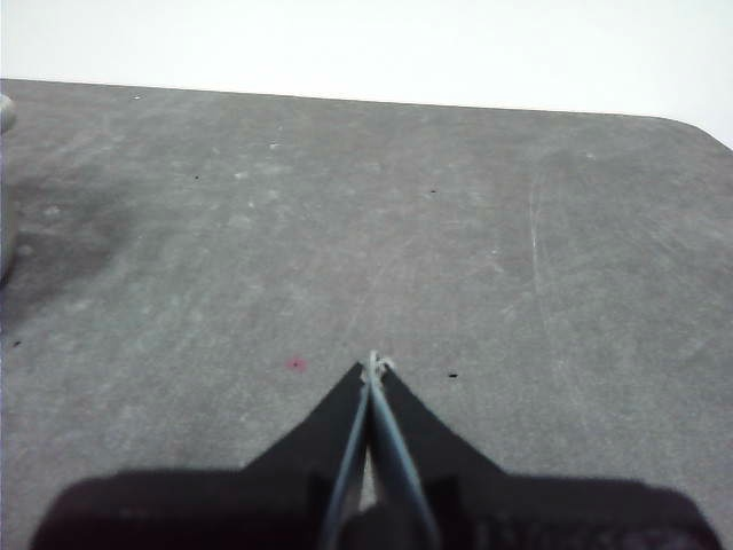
[request] Camera distance of the point at (424, 73)?
[reply] about 0.710 metres
[request] Distance of the point at (568, 421) from the lens?
[reply] about 0.272 metres
[request] Give me the depth of the point at (711, 319).
[reply] about 0.351 metres
[request] How much distance separates the camera from the point at (353, 86)?
[reply] about 0.724 metres
[request] How far away does the point at (352, 40) sit from the point where this was shot?
[reply] about 0.688 metres
[request] does the camera sit more than 0.2 metres from the point at (83, 306)
(Y/N)
[reply] Y
[request] Let me know the depth of the point at (572, 265).
[reply] about 0.400 metres
[request] Any idea how far the point at (353, 86) is from the point at (352, 40)?
[reply] about 0.059 metres
